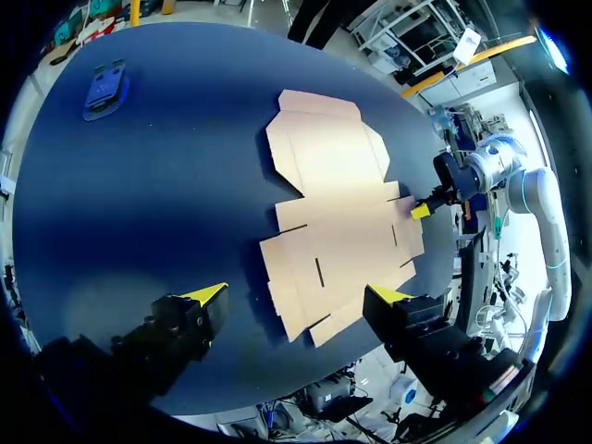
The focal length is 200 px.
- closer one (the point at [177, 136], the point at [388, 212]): The point at [177, 136]
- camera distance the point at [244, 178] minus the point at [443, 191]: -10.7 cm
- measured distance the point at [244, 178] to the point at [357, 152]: 21.3 cm
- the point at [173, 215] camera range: 18.4 cm
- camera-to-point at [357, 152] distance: 33.0 cm
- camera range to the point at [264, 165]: 24.4 cm
